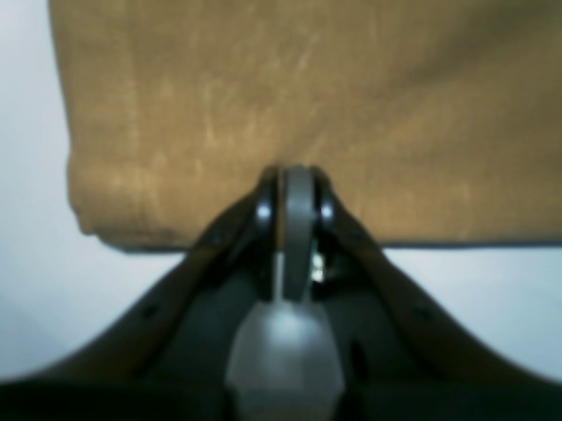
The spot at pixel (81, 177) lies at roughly 117 mm from the camera.
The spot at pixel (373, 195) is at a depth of 119 mm.
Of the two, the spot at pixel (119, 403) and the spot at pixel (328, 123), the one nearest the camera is the spot at pixel (119, 403).
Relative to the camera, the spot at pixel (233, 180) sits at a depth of 117 mm.
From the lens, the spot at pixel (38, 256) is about 136 mm away.
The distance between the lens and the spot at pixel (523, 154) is 120 mm.
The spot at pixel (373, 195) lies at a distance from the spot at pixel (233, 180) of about 53 mm.
